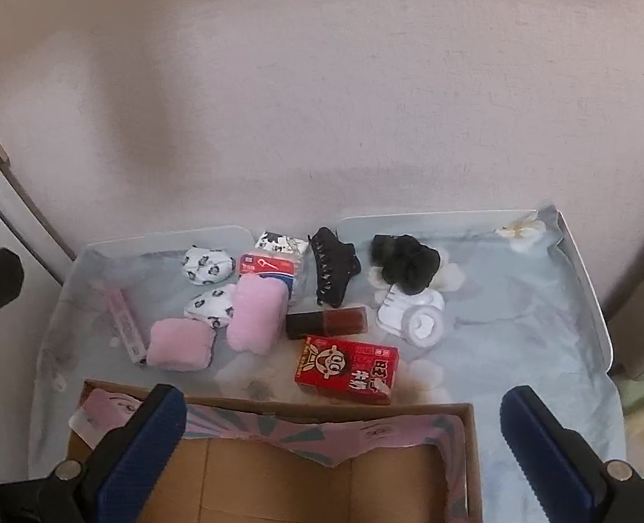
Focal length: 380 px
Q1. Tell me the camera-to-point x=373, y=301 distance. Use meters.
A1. About 0.402 m.

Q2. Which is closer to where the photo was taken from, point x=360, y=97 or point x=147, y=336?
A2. Point x=360, y=97.

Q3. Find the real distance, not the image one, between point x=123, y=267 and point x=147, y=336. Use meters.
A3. ~0.135 m

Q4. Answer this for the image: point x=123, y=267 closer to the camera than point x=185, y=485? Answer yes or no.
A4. No.

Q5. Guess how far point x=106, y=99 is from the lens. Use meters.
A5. Roughly 0.326 m.

